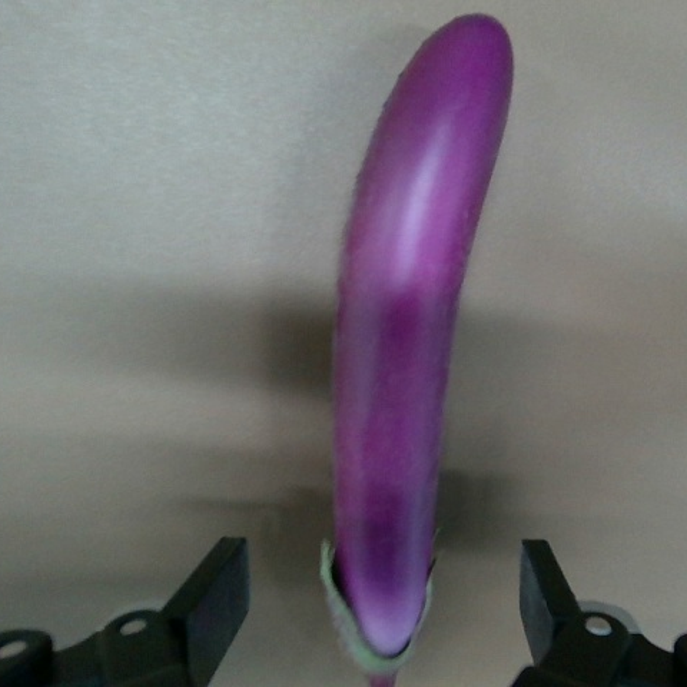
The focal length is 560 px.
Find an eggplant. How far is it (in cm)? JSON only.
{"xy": [415, 314], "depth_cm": 15.4}
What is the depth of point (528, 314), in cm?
21.7
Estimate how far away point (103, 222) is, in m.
0.17
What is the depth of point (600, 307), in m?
0.22
